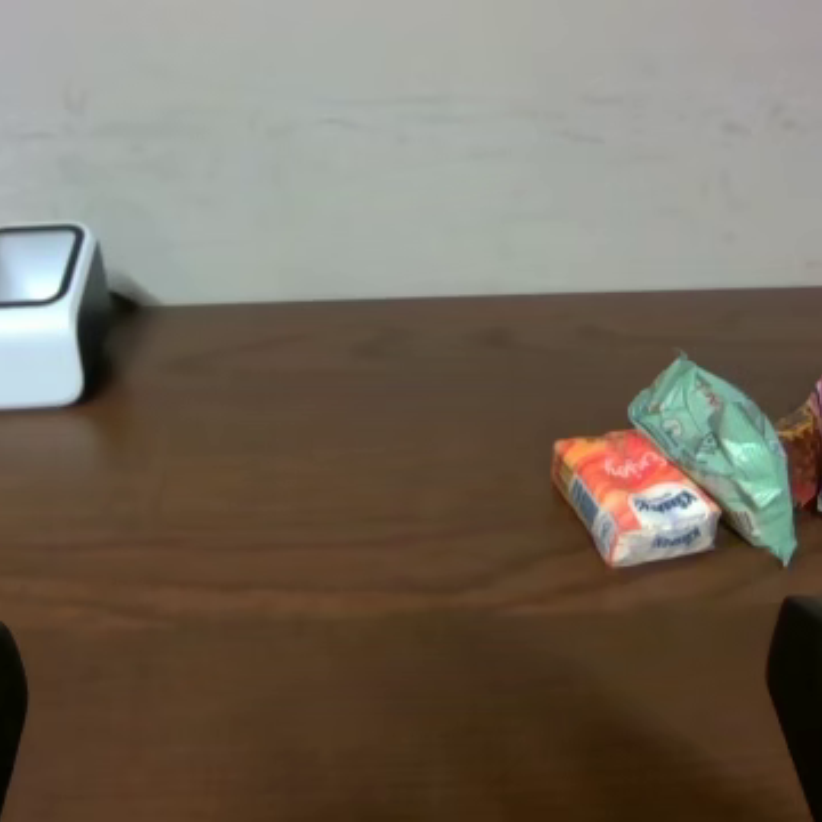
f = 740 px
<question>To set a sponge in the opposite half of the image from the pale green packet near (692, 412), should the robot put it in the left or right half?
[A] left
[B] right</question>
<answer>A</answer>
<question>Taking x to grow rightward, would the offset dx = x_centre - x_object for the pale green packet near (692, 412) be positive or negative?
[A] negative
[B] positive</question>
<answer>A</answer>
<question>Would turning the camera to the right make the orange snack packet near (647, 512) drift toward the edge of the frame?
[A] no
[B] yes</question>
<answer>A</answer>
